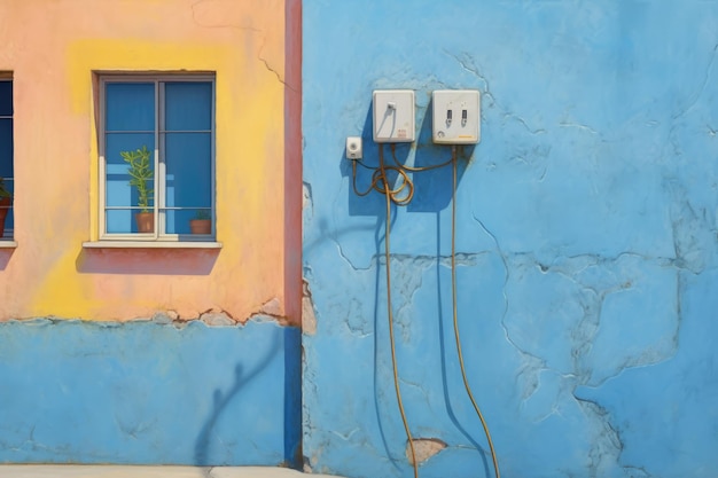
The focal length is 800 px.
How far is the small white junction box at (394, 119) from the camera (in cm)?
494.1
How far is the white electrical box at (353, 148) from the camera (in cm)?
502.0
